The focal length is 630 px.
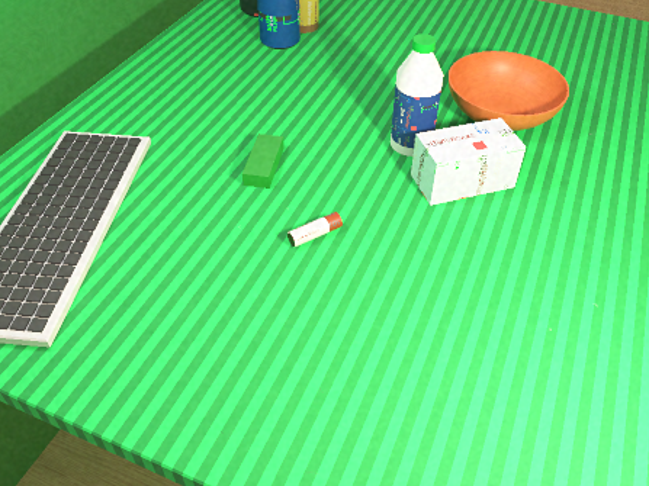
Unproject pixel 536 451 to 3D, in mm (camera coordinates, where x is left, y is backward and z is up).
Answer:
(-205, -615, -199)

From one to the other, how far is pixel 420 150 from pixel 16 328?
0.527 metres

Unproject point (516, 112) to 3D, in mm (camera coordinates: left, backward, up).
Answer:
(-309, -992, 211)

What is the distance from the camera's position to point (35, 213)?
2.656 feet

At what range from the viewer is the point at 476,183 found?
84.4 centimetres

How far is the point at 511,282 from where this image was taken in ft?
2.487

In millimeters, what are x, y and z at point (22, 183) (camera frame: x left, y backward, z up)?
(413, -875, 84)

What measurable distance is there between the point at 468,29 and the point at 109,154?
712 millimetres

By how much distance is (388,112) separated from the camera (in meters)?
0.996

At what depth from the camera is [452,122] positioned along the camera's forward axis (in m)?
0.979

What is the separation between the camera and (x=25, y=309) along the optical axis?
2.320ft

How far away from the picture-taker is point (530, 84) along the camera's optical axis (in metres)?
1.012

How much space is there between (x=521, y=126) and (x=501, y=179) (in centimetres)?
11.6

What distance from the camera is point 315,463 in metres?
0.608

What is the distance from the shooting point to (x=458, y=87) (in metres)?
1.000
